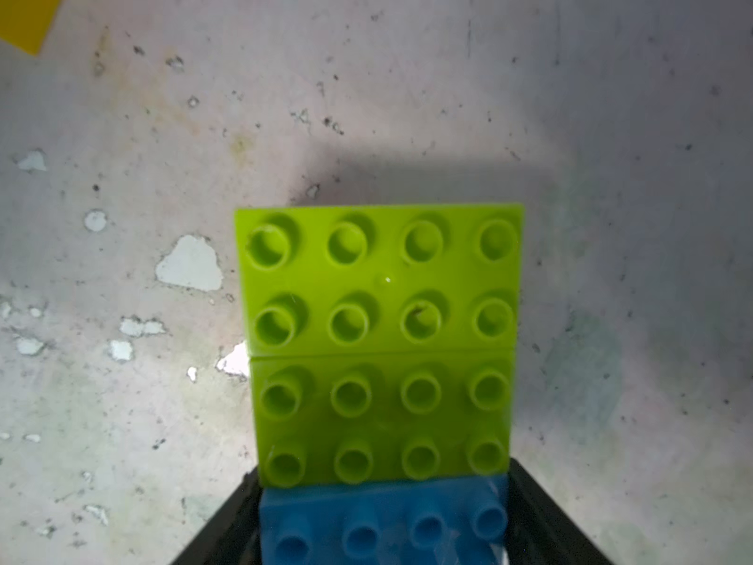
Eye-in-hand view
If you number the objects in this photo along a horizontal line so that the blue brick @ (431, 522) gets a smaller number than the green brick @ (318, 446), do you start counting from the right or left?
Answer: right
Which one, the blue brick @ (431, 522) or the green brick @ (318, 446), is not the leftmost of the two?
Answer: the blue brick
